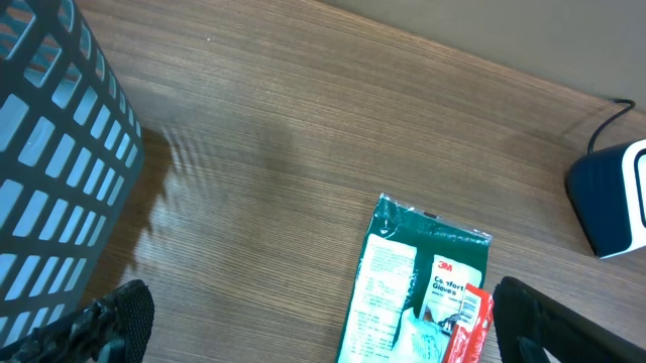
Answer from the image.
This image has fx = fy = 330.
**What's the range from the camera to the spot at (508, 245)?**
37 centimetres

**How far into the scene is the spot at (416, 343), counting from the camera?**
32 centimetres

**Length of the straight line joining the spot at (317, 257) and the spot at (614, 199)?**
32 centimetres

